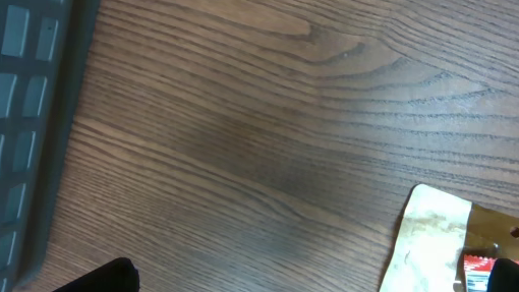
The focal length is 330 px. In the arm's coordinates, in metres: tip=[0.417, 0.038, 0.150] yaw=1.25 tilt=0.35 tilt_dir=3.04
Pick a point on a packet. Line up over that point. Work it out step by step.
Packet: pixel (450, 230)
Where the gripper would land: (323, 182)
Offset right in the image: about 0.094 m
Offset up in the image: about -0.033 m
Image right, in the arm's axes = (cos(yaw), sin(yaw)) = (cos(1.25), sin(1.25)) = (0.315, 0.949)
Image up, in the arm's axes = (-sin(yaw), cos(yaw)) = (-0.949, 0.315)
Move = offset right * image right + offset up * image up = 0.094 * (0.315, 0.949) + (-0.033) * (-0.949, 0.315) = (0.061, 0.079) m
Goal = tip + move = (0.417, 0.038) + (0.061, 0.079) = (0.478, 0.117) m
Distance to move = sqrt(0.061^2 + 0.079^2) = 0.100 m
Lined up already (within 0.02 m)? 0.100 >= 0.02, so no
